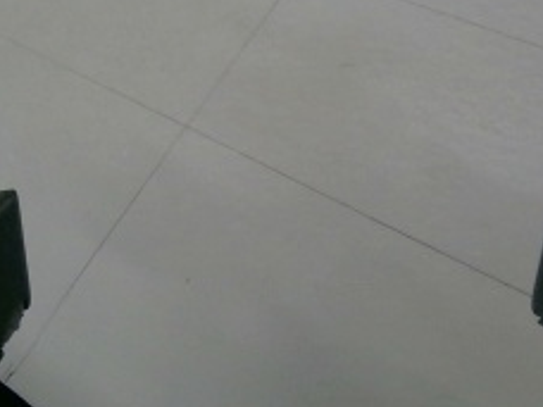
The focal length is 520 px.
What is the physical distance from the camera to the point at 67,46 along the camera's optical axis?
217 millimetres

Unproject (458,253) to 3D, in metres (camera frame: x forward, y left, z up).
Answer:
(0.175, -0.060, -0.016)

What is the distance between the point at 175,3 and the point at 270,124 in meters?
0.077

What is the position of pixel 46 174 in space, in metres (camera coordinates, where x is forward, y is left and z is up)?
(0.194, 0.088, 0.011)

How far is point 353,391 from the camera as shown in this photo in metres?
0.161

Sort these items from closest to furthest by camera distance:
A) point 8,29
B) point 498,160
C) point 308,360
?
point 308,360, point 498,160, point 8,29

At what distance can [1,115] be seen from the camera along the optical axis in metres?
0.206

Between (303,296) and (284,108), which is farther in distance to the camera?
(284,108)

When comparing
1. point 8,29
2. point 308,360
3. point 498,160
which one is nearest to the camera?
point 308,360

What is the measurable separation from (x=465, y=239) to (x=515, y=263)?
0.016 metres

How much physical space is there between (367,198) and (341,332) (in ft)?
0.153

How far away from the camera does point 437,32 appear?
0.683 ft

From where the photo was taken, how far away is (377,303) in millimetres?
170

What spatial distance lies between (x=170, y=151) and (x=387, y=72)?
0.089 m

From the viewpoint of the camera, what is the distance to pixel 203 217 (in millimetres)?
184

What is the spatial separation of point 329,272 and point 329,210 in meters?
0.022

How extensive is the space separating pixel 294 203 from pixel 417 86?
6.6 centimetres

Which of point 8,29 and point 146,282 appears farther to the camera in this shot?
point 8,29

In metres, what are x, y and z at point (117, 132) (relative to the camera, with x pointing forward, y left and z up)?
(0.200, 0.061, 0.028)

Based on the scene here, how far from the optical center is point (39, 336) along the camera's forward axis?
17.1cm

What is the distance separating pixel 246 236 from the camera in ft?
0.593

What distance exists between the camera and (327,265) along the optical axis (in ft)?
0.576

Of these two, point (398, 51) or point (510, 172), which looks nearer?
point (510, 172)
